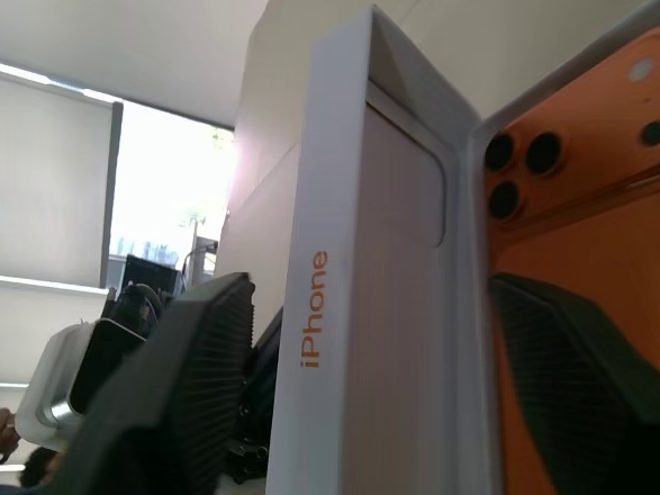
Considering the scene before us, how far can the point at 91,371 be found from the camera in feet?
0.526

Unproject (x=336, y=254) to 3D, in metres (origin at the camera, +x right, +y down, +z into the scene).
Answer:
(0.002, 0.002, 0.111)

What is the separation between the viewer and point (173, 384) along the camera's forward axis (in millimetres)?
60

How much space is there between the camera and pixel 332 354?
10.3cm

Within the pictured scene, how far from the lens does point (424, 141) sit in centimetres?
16.6

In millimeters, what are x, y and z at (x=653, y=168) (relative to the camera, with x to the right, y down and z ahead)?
(84, -21, 114)

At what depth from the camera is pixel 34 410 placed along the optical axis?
157 mm

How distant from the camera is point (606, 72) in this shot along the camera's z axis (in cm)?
12.8

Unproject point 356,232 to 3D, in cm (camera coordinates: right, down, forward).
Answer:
(0.7, -0.4, 11.3)

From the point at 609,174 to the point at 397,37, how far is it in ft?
0.247

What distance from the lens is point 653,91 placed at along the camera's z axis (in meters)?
0.116

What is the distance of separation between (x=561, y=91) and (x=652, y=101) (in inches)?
1.19

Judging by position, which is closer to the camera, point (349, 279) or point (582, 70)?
point (349, 279)

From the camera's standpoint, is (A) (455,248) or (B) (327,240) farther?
(A) (455,248)

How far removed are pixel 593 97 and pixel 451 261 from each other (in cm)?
6.9

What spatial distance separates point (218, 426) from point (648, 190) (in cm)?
11.9

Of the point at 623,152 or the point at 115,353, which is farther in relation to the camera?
the point at 115,353

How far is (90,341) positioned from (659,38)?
20.6 cm

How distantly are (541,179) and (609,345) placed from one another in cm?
9.3

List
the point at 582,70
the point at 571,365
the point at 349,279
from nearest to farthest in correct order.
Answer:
the point at 571,365 < the point at 349,279 < the point at 582,70

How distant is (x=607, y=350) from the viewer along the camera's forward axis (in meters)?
0.065

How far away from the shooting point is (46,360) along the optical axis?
17.1 cm

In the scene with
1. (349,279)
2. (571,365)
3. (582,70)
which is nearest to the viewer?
(571,365)
